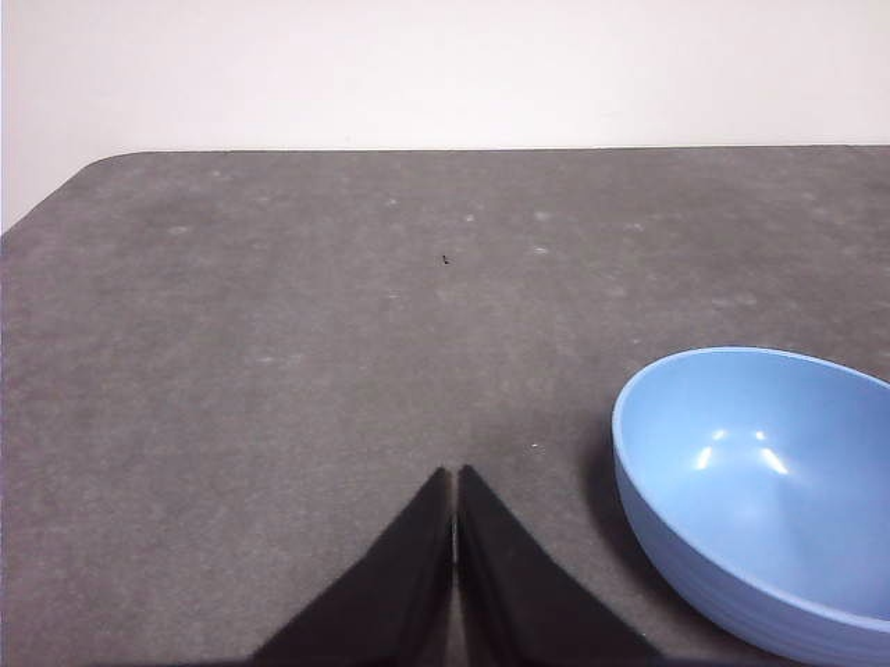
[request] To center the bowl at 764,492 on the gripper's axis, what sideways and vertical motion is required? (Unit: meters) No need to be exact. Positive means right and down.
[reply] 0.13, 0.09
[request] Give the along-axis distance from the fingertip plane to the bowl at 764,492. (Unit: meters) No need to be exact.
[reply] 0.13
